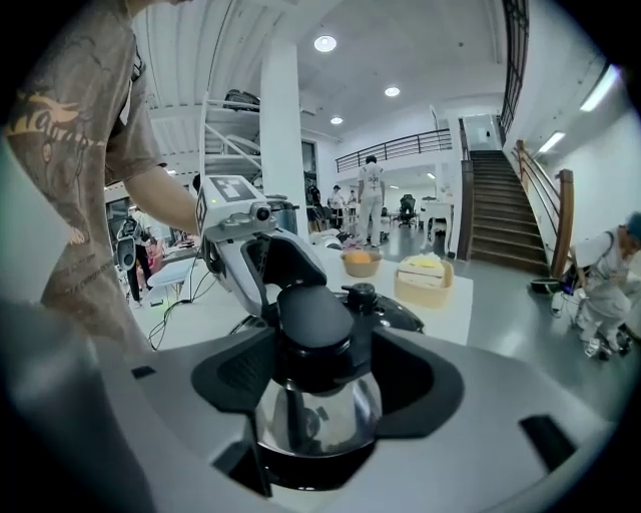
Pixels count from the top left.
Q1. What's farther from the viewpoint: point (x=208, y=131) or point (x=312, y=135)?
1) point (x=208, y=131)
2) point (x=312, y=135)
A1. 2)

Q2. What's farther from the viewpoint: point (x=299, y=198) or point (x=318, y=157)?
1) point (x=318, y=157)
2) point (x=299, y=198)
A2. 1)

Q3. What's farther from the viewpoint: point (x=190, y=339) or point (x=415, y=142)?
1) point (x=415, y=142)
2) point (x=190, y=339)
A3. 1)

